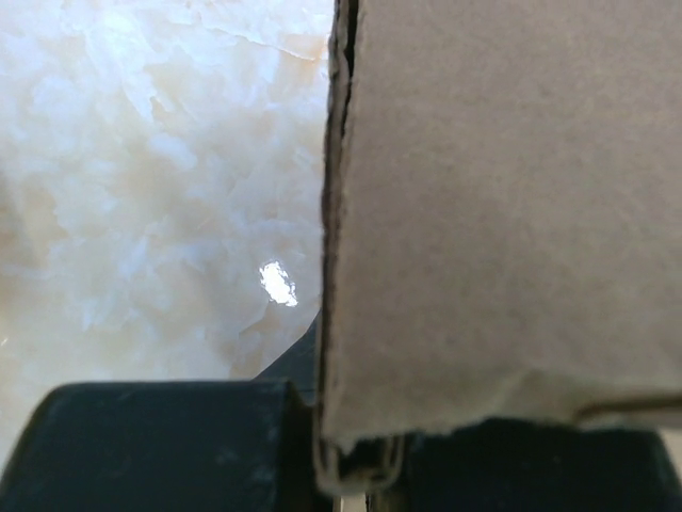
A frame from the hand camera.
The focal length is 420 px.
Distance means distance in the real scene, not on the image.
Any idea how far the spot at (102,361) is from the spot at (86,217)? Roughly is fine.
7 centimeters
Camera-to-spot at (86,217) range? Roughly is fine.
20 centimeters
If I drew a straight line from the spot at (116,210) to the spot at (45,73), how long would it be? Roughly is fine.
7 centimeters
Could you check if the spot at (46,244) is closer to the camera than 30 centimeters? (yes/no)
yes
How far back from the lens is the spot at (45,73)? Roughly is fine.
20 centimeters
